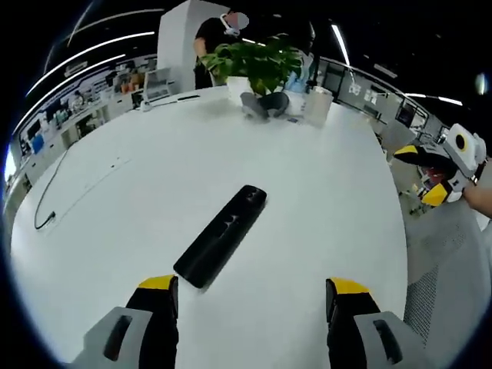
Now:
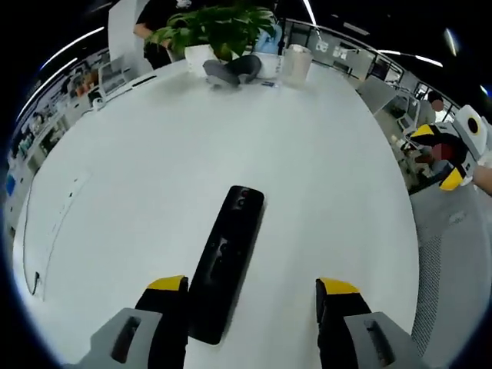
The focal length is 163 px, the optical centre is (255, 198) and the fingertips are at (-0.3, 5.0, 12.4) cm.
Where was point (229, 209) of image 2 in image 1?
[240, 199]
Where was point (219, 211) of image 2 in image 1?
[231, 199]
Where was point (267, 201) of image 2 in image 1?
[268, 200]
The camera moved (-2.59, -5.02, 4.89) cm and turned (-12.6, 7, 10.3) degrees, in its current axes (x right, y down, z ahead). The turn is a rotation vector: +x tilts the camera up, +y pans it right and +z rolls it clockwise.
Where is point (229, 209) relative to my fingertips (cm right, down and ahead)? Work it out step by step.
Match in image 1: (240, 199)
Lens distortion: small
With the camera's turn undone = (240, 199) rotated by (12.6, -7, -10.3) degrees = (216, 167)
Parallax in y = 167 − 209 = -42 px
Pixels from centre = 167 − 198 = -31 px
Depth = (focal length × move down − pixels from centre × move ahead) / parallax = (163 × (-5.02) − (-31) × 4.89) / (-42) = (-818.26 − (-151.59)) / (-42) = -666.67 / (-42) = 15.9 cm
Right of the camera = (x − centre x) × depth / focal length = (229 − 255) × 15.9 / 163 = -2.5 cm
Down from the camera = (y − centre y) × depth / focal length = (209 − 198) × 15.9 / 163 = 1.1 cm
From the fingertips = (right, down, depth) − fingertips = (-2.5, 1.1, 15.9) − (-0.3, 5.0, 12.4) = (-2.2, -3.9, 3.5) cm
Between the fingers? no
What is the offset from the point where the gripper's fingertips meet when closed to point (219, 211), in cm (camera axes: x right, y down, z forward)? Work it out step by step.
Match in image 1: (231, 199)
Lens distortion: small
With the camera's turn undone = (231, 199) rotated by (12.6, -7, -10.3) degrees = (207, 169)
Parallax in y = 169 − 211 = -42 px
Pixels from centre = 169 − 198 = -29 px
Depth = (focal length × move down − pixels from centre × move ahead) / parallax = (163 × (-5.02) − (-29) × 4.89) / (-42) = (-818.26 − (-141.81)) / (-42) = -676.45 / (-42) = 16.1 cm
Right of the camera = (x − centre x) × depth / focal length = (219 − 255) × 16.1 / 163 = -3.6 cm
Down from the camera = (y − centre y) × depth / focal length = (211 − 198) × 16.1 / 163 = 1.3 cm
From the fingertips = (right, down, depth) − fingertips = (-3.6, 1.3, 16.1) − (-0.3, 5.0, 12.4) = (-3.3, -3.7, 3.7) cm
Between the fingers? no
